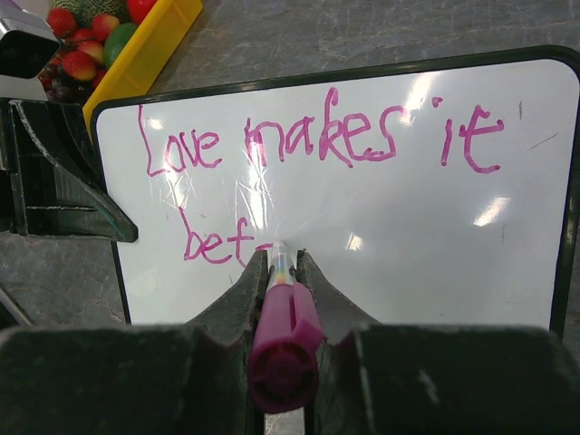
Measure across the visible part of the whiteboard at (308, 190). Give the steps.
Real span ≈ 28.5 cm
Opposite edges: (108, 189), (566, 193)
Apparent span = √((566 − 108)² + (193 − 189)²) = 458 px
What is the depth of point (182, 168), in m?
0.24
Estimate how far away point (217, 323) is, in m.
0.08
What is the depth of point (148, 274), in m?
0.28
